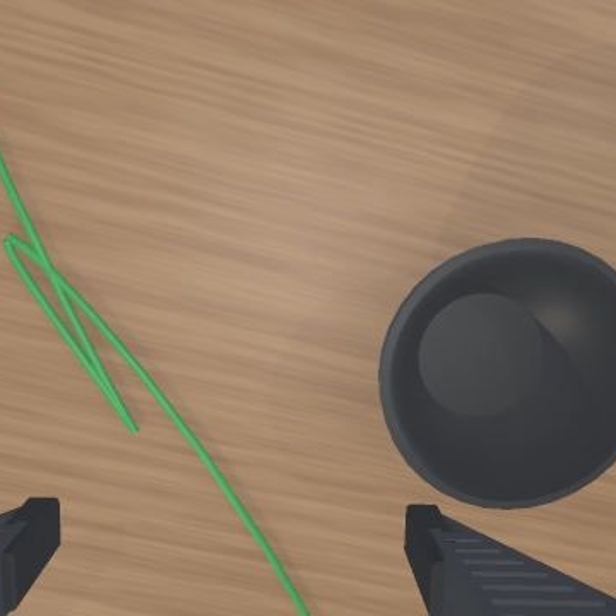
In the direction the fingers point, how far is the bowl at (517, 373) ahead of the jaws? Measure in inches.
Roughly 3.5 inches.
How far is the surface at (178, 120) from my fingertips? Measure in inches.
Roughly 5.5 inches.
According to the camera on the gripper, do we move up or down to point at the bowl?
Up.
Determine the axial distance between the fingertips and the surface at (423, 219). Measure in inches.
Roughly 3.6 inches.
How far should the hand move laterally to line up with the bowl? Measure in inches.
Right: 4.0 inches.
